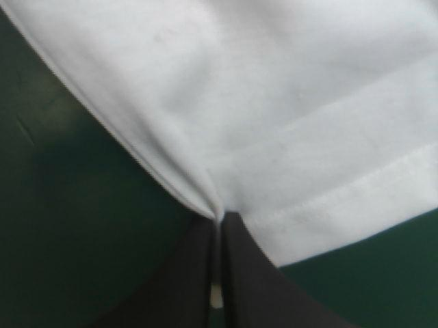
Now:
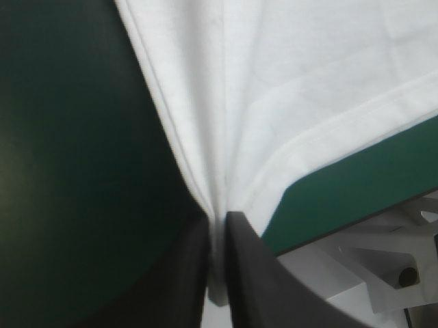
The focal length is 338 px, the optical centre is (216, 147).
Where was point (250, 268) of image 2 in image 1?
on the gripper
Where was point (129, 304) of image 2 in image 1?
on the gripper
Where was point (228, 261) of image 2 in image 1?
on the gripper
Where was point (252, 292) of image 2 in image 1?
on the gripper
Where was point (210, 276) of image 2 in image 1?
on the gripper
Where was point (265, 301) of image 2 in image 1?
on the gripper
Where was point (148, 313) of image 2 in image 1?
on the gripper
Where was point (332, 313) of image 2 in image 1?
on the gripper
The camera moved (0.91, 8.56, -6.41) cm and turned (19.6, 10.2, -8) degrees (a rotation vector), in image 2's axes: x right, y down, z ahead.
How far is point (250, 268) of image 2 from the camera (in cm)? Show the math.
Same point in image 1: it moves with the camera, so can't triangulate
Depth ~ 8.1 cm
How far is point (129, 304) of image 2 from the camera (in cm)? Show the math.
Same point in image 1: it moves with the camera, so can't triangulate
Depth ~ 6.5 cm
